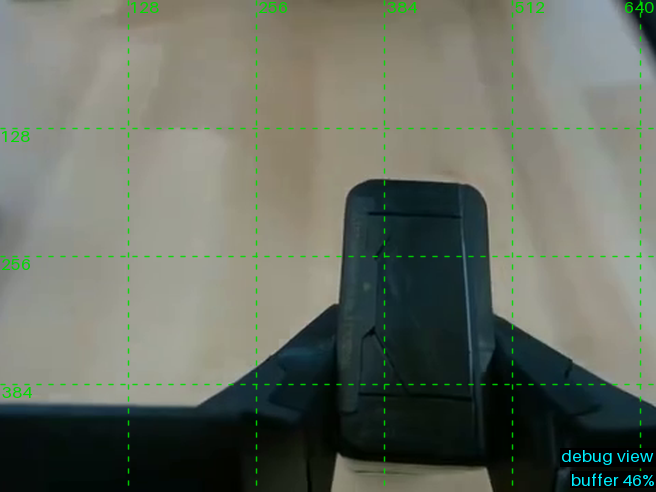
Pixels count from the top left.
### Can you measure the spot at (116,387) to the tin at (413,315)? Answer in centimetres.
The distance is about 14.5cm.

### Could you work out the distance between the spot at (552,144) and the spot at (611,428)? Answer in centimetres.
I'd say 19.7cm.

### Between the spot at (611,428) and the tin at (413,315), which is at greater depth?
It would be the tin at (413,315).

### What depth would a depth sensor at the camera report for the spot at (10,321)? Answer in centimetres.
About 20.2cm.

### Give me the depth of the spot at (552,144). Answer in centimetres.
Maybe 21.5cm.

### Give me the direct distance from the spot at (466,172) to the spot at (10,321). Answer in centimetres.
Straight line: 21.8cm.

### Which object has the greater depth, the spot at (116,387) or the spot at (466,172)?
The more distant is the spot at (466,172).

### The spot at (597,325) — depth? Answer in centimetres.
It's roughly 16.6cm from the lens.

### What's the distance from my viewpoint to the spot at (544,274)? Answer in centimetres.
Looks like 18.0cm.

